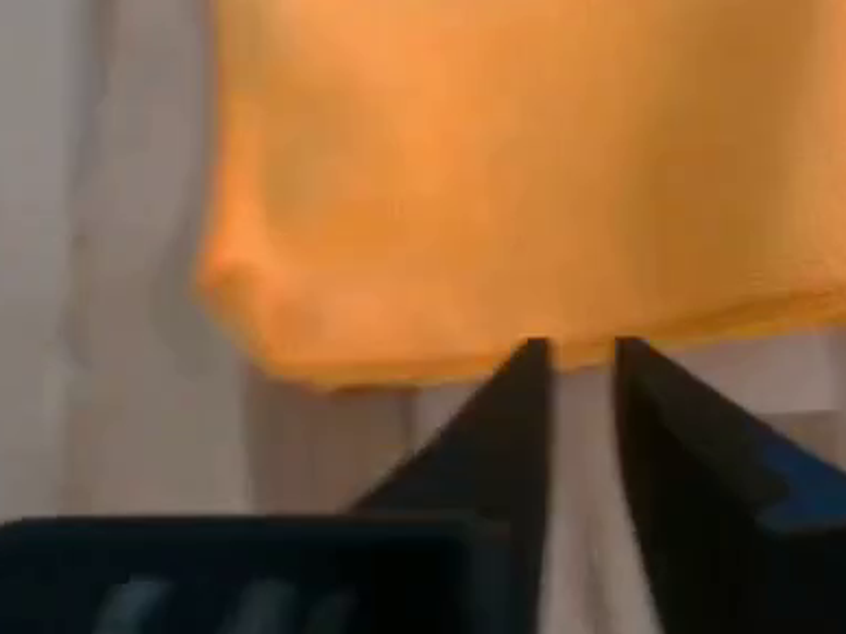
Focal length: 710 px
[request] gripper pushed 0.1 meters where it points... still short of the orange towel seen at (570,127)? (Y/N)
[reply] N
